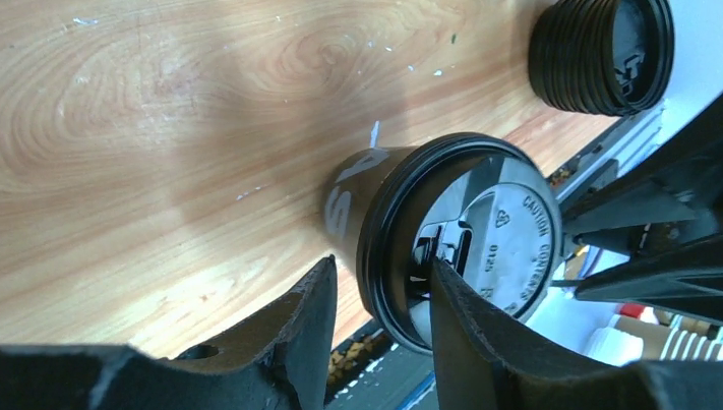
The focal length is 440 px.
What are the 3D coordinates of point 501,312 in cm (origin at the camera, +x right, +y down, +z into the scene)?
(3.1, 2.4, 9.5)

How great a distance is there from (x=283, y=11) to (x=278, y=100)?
38 mm

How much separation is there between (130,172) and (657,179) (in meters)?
0.215

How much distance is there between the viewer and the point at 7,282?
0.506ft

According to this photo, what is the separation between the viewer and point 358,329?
11.10 inches

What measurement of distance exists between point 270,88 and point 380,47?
0.072 m

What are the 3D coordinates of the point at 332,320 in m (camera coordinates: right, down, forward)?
(-0.009, 0.035, 0.133)

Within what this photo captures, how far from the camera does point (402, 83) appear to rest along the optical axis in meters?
0.259

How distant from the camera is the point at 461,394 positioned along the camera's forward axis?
0.283ft

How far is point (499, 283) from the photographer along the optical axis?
6.65 inches

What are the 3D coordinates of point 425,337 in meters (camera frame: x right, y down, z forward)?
(0.023, 0.048, 0.158)

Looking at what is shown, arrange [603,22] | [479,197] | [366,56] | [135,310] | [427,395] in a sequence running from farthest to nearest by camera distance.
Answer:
[427,395], [603,22], [366,56], [135,310], [479,197]

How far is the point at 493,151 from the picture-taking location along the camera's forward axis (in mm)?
163

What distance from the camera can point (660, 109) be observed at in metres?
0.652

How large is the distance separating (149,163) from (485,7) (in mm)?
236

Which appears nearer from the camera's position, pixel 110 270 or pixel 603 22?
pixel 110 270

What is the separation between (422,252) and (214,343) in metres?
0.085

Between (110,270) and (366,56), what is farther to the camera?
(366,56)

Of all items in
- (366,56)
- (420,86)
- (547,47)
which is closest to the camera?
(366,56)

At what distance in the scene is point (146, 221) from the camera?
18.0 centimetres

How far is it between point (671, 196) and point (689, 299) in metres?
0.046

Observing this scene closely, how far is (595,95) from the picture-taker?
31.3cm

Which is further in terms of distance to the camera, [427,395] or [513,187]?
[427,395]
